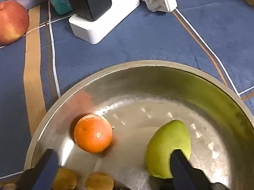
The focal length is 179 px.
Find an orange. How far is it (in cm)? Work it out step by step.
Position in the image: (93, 133)
Edges: (74, 127), (111, 140)
Span in the image = sqrt((111 - 74)^2 + (140 - 127)^2) = 39 px
True span: about 3.7 cm
Depth = focal length * true span / span in the image = 179 * 3.7 / 39 = 17.0 cm
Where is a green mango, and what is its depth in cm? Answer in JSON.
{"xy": [164, 146], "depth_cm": 13.8}
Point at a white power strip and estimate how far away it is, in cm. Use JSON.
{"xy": [105, 19], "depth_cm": 22.0}
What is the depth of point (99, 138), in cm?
15.7
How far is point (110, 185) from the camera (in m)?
0.147
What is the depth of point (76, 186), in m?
0.166
